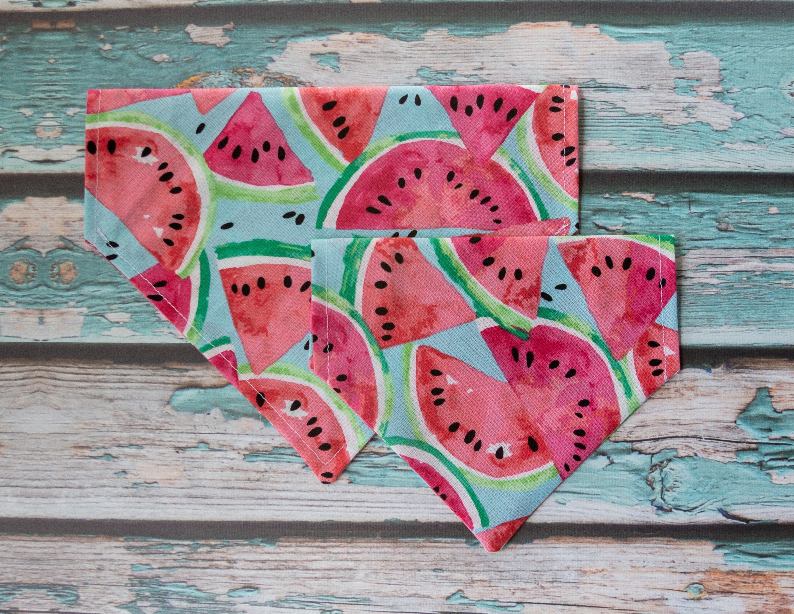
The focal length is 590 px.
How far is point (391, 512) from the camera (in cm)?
33.0
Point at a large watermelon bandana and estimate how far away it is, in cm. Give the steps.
Location: (299, 188)
Opposite edges: (109, 260), (577, 164)
Apparent size = sqrt((577 - 109)**2 + (260 - 164)**2) = 478 px
True size ~ 27.2 cm
Distance = focal length * true size / apparent size = 590 * 27.2 / 478 = 33.6 cm
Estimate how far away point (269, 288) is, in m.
0.332
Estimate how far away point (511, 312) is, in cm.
32.9
